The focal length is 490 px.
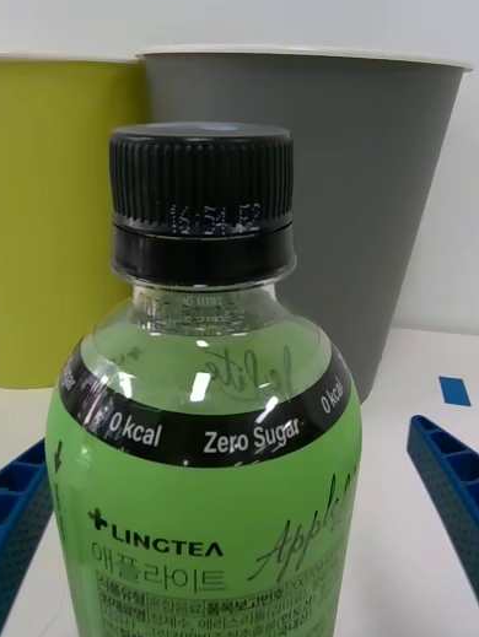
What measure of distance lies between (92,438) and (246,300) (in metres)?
0.033

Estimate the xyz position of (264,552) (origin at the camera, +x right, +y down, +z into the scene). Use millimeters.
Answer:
(4, 37, 76)

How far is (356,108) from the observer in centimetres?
22.8

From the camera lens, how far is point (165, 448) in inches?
2.84

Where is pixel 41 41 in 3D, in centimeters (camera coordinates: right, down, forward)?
(-18.0, -25.2, 42.3)

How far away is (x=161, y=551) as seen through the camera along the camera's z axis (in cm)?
7.5

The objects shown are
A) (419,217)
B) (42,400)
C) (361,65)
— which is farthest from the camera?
(42,400)

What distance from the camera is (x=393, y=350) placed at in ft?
1.438

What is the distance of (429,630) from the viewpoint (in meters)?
0.211

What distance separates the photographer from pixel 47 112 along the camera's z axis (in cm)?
27.5

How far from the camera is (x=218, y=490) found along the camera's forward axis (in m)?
0.072

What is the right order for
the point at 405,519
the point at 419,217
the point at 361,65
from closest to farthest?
the point at 361,65
the point at 405,519
the point at 419,217

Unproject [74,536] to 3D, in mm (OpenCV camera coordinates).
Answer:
(-28, 37, 83)

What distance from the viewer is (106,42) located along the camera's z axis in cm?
41.4

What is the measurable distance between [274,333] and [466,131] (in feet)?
1.297

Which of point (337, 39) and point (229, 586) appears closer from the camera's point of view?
point (229, 586)

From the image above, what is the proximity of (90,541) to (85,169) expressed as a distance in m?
0.269

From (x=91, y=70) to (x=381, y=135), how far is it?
0.170m

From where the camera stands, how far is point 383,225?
0.899 feet

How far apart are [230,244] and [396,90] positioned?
0.657 feet

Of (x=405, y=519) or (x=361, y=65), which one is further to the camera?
(x=405, y=519)

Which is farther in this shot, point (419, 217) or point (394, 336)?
point (394, 336)
